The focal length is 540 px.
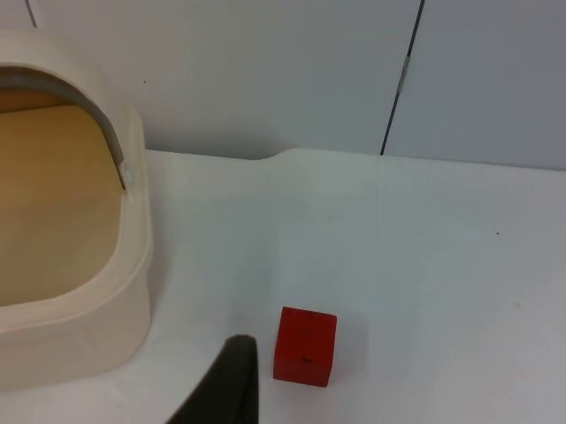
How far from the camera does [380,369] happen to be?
508 mm

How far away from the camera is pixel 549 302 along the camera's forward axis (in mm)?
564

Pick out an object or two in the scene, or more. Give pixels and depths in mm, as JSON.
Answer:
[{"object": "open box", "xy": [72, 266], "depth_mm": 553}]

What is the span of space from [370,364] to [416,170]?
0.277 meters

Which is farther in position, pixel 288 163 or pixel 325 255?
pixel 288 163

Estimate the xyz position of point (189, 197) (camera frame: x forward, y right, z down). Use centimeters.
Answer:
(63.2, -10.9, -3.5)

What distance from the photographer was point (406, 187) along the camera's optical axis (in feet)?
2.160

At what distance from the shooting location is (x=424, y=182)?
2.182ft

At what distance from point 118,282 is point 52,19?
33.5 centimetres

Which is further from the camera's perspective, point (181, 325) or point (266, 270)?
point (266, 270)

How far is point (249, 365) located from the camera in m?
0.099

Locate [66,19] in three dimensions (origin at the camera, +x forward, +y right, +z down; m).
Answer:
(0.569, -0.225, -0.218)

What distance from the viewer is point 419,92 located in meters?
0.606

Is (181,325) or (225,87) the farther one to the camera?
(225,87)

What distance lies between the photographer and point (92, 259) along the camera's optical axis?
56.0 cm

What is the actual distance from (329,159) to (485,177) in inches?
7.66

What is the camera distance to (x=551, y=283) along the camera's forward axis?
57.9 cm

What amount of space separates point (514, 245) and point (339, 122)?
245 mm
